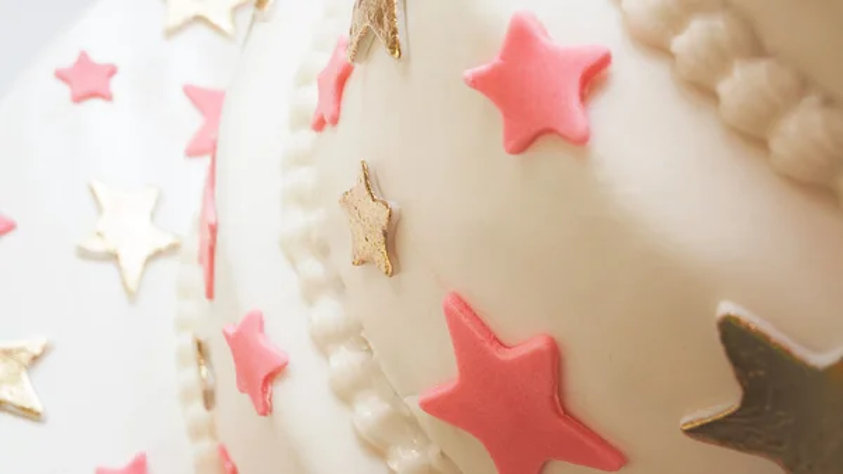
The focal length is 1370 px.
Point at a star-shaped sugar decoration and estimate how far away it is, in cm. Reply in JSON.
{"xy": [538, 85], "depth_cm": 22.5}
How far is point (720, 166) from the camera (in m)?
0.209
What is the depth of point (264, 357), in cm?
29.4
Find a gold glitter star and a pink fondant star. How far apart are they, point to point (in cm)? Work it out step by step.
Gold glitter star: at (368, 224), depth ≈ 26.2 cm
Pink fondant star: at (208, 228), depth ≈ 32.9 cm
Gap across the image ≈ 4.1 cm
Depth gap = 32.9 - 26.2 = 6.7 cm
Total distance = √(gap across the image² + depth gap²) = √(4.1² + 6.7²) = 7.9 cm
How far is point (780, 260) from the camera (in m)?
0.206
